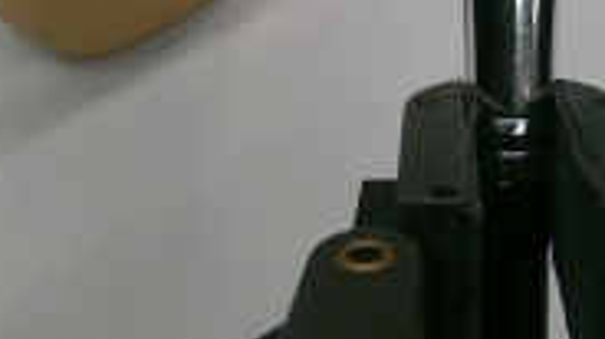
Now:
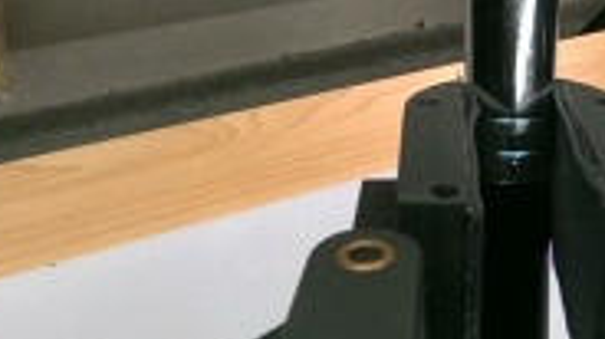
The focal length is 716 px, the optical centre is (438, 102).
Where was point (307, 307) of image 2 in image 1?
on the gripper
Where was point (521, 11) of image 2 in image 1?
moved
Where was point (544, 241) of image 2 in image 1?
on the gripper
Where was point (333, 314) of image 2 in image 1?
on the gripper
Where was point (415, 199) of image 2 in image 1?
on the gripper
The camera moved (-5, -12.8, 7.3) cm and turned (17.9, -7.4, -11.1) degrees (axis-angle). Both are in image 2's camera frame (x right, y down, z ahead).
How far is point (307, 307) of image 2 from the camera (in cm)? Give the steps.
Same point in image 1: it moves with the camera, so can't triangulate
Depth ≈ 6.2 cm
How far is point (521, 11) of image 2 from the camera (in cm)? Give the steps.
Same point in image 1: it moved, so can't triangulate
Depth ≈ 8.7 cm
